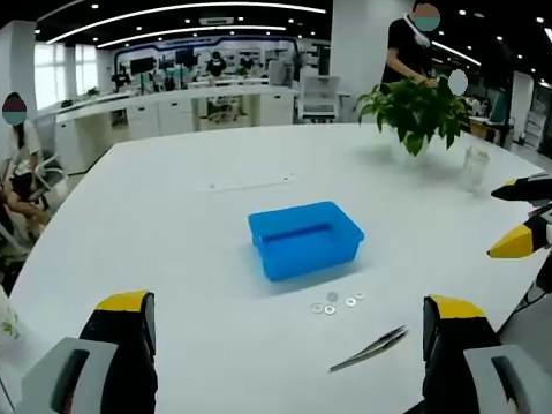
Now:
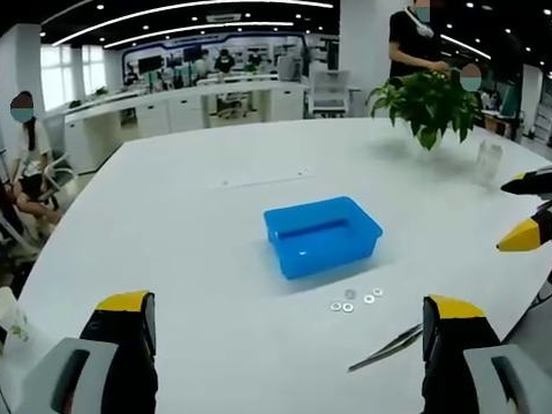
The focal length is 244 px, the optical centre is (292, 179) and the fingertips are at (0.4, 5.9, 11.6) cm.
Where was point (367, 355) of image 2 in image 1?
[348, 356]
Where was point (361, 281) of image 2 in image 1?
[343, 285]
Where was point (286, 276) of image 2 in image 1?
[269, 278]
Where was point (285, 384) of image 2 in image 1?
[268, 384]
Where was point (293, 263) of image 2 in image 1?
[276, 266]
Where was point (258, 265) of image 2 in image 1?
[243, 268]
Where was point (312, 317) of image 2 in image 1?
[295, 319]
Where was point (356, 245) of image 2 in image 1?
[339, 248]
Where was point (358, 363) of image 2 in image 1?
[339, 364]
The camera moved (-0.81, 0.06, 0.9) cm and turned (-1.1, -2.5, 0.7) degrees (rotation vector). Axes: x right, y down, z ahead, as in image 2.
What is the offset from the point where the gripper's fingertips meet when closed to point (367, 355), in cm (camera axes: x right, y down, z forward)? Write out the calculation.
Same point in image 1: (348, 356)
Lens distortion: too large to triangulate
Depth ≈ 22.5 cm
Right of the camera ≈ 9.0 cm
Down from the camera ≈ 20.9 cm
From the fingertips = (right, down, depth) - fingertips = (9.0, 20.9, 22.5) - (0.4, 5.9, 11.6) = (8.6, 15.0, 10.9) cm
Between the fingers? no
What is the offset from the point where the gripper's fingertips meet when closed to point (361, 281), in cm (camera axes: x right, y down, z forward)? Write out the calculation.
Same point in image 1: (343, 285)
Lens distortion: too large to triangulate
Depth ≈ 33.3 cm
Right of the camera ≈ 10.3 cm
Down from the camera ≈ 15.4 cm
From the fingertips = (right, down, depth) - fingertips = (10.3, 15.4, 33.3) - (0.4, 5.9, 11.6) = (9.9, 9.5, 21.7) cm
Between the fingers? no
